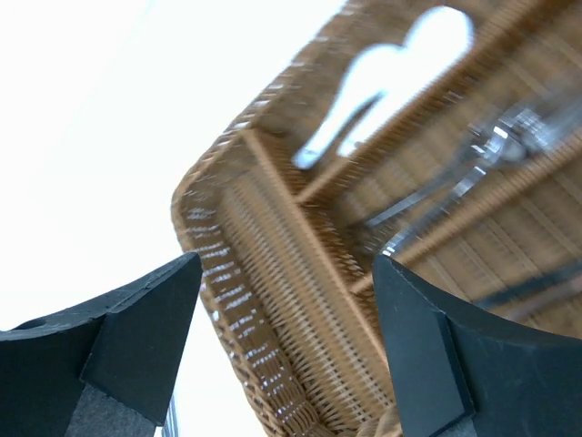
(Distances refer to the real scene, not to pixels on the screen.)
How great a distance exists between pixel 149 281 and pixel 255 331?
244 mm

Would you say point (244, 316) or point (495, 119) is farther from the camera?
point (244, 316)

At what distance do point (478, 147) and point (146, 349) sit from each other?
260 mm

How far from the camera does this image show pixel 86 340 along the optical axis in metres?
0.072

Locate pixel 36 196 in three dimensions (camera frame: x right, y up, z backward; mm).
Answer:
(-473, 36, -637)

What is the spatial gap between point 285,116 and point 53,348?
30.1cm

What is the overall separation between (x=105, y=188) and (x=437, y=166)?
0.470m

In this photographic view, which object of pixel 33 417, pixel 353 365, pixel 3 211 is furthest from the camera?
pixel 3 211

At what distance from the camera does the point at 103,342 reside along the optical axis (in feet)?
0.254

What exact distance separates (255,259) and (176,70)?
0.930ft

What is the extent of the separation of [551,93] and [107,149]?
54.8 centimetres

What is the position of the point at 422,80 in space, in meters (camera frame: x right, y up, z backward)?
(0.097, 0.106, -0.279)

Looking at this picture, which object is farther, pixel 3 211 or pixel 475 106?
pixel 3 211

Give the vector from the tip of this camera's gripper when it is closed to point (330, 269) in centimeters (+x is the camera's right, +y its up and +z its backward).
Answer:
(3.0, -2.1, -11.8)

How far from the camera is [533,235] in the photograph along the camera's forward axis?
0.252 m

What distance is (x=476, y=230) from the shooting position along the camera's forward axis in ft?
0.887

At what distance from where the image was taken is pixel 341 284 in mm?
262

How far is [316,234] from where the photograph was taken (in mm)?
280

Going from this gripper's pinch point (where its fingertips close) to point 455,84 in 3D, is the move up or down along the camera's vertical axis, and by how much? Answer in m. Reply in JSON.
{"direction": "up", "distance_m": 0.114}

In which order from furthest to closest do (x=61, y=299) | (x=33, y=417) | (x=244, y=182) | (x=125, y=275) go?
(x=61, y=299)
(x=125, y=275)
(x=244, y=182)
(x=33, y=417)

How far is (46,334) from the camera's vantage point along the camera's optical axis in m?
0.064

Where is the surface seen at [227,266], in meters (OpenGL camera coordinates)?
(-0.072, -0.051, -0.364)

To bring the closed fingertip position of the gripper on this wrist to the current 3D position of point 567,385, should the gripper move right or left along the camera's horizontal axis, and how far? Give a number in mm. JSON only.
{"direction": "right", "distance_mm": 41}

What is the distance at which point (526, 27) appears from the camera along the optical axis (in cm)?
23.7

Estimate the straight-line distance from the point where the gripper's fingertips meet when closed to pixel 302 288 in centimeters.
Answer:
19.9

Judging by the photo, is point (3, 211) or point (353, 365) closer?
point (353, 365)

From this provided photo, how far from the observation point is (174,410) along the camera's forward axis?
1.385 ft
